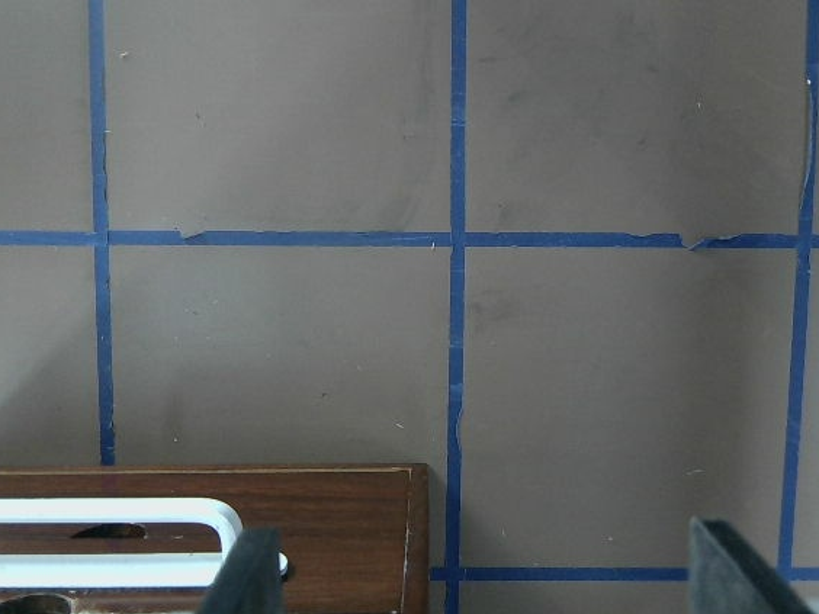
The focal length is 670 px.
What vertical correction in the tool frame aligns the tool tip with the white handle?
Answer: Down: 8.4 centimeters
How far should the hand move laterally to line up with the white handle?
Answer: Left: 12.3 centimeters
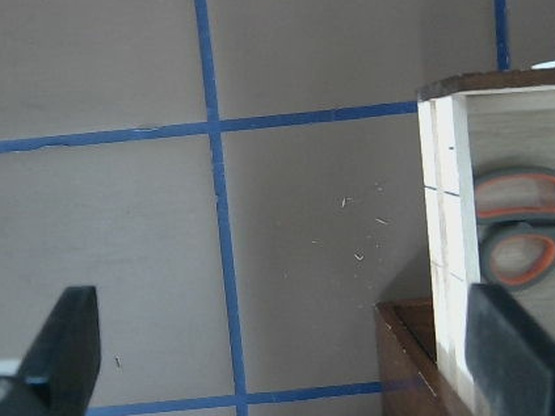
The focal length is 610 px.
How far should the hand move laterally to line up with the scissors?
Answer: Right: 17.5 centimeters
